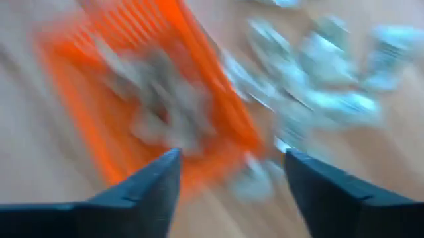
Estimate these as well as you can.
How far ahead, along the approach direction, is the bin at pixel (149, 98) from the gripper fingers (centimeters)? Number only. 10.3
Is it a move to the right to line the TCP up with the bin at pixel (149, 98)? No
